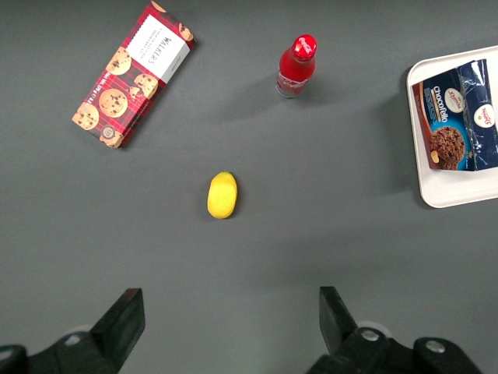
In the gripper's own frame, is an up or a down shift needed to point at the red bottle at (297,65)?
Up
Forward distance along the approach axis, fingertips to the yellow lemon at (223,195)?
About 353 mm
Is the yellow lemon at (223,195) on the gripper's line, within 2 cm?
No
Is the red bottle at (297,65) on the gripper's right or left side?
Right
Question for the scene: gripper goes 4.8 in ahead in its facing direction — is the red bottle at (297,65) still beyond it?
Yes
